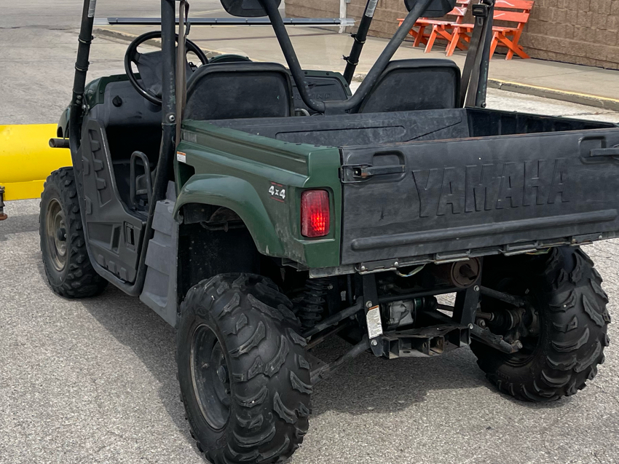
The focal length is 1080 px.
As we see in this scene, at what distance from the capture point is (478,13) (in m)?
5.10

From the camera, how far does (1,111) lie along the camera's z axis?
12260mm

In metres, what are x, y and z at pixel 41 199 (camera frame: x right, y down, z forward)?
(-1.56, -0.18, 6.35)

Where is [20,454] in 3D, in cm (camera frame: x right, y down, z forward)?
(-115, 88, 426)

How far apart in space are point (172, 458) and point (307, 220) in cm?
125

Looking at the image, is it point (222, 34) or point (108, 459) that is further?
point (222, 34)

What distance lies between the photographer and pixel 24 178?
7.28 meters

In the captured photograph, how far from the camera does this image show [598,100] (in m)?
13.5

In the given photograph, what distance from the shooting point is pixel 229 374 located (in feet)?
12.8

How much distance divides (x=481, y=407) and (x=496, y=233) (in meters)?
1.09

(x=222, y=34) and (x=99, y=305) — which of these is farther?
(x=222, y=34)

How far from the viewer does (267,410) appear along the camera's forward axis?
12.7ft

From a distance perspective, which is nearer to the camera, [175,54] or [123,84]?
[175,54]

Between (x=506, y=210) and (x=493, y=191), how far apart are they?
95 mm

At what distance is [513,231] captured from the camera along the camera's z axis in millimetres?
3956

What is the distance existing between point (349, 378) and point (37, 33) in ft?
61.3

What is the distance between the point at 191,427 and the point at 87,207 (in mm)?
1864

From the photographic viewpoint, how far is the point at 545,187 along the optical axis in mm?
3980

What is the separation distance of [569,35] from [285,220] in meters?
14.6

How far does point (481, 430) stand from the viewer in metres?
4.47

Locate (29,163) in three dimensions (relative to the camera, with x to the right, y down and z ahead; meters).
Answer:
(-1.86, -0.45, 7.23)

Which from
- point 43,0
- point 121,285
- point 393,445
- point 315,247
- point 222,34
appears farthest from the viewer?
point 43,0

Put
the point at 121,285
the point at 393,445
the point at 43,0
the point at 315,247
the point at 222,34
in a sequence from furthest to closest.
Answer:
the point at 43,0
the point at 222,34
the point at 121,285
the point at 393,445
the point at 315,247
